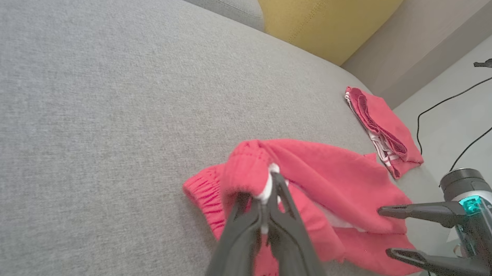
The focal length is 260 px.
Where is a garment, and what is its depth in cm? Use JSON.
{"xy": [391, 138], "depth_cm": 43.9}
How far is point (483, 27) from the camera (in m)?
0.741
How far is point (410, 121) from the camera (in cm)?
101.6
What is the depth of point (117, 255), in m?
0.142
